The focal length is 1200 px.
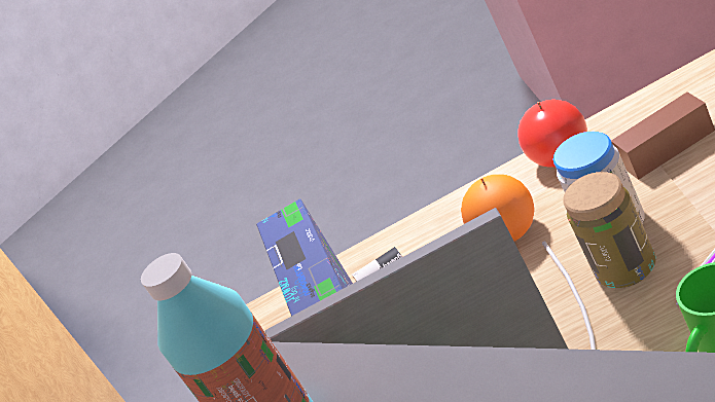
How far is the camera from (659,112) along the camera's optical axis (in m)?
1.38

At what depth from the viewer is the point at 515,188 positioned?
1.35 meters

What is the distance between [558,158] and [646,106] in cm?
25.5

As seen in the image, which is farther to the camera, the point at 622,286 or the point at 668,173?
the point at 668,173

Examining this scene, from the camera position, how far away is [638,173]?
1.37 metres

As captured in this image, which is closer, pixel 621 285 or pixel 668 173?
pixel 621 285

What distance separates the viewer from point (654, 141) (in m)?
1.36

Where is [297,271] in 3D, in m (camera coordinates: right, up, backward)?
(-0.059, -0.070, -1.185)

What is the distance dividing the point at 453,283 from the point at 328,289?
0.710ft

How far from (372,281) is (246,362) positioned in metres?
0.18

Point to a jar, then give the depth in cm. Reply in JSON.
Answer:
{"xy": [609, 229], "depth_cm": 120.0}

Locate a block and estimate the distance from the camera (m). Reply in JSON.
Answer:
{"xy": [664, 135], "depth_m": 1.360}

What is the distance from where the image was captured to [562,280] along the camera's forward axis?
1.30 meters

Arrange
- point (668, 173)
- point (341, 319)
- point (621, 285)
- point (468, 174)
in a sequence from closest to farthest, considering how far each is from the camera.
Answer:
point (341, 319), point (621, 285), point (668, 173), point (468, 174)

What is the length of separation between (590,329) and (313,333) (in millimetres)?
386

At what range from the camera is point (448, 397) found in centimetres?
80.3

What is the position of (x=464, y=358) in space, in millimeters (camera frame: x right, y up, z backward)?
(73, -107, -825)

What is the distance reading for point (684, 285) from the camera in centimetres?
109.2

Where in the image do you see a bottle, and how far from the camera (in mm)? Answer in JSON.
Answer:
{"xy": [225, 356], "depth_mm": 774}

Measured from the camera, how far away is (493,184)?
1.36 metres
